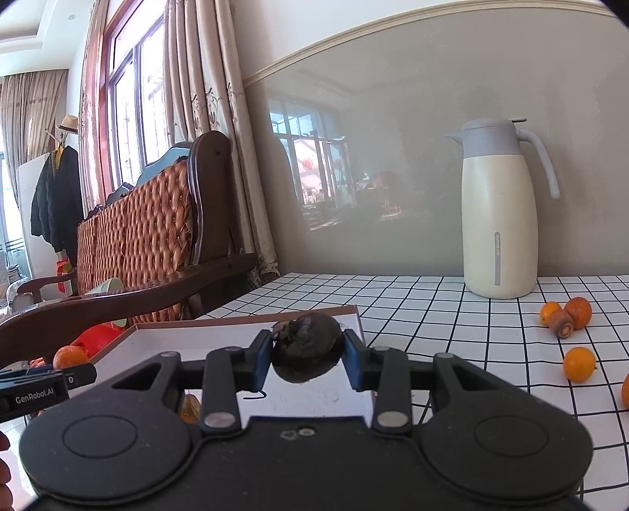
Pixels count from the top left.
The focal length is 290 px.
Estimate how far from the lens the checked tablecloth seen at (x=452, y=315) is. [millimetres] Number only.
375
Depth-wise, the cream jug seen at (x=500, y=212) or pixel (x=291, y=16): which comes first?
cream jug seen at (x=500, y=212)
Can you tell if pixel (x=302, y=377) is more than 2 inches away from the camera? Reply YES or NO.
YES
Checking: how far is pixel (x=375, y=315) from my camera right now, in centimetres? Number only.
42
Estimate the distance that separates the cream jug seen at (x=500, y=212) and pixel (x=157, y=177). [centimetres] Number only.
86
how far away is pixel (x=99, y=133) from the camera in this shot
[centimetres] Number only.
151
